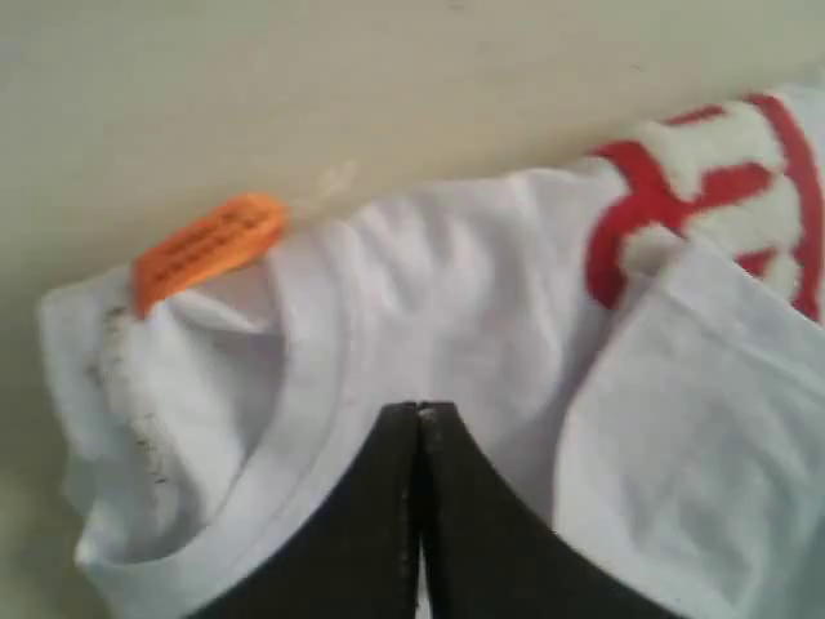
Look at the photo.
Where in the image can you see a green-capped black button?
Not in this picture.
Please give the horizontal and the vertical move that line up the jaws with the small orange neck tag at pixel 208,246. In centimetres, please.
Left by 5.9 cm and up by 1.8 cm.
